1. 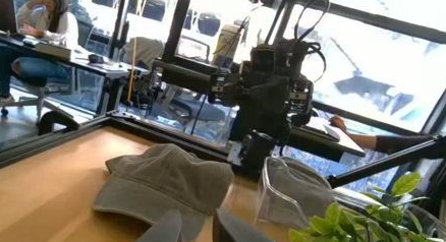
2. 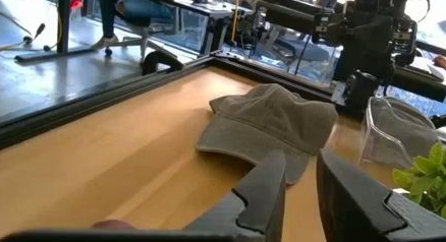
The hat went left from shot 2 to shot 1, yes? yes
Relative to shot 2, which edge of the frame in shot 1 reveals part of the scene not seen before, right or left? right
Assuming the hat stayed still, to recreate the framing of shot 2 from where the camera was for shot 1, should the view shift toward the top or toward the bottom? toward the bottom
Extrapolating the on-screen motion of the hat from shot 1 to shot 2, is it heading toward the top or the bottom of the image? the top
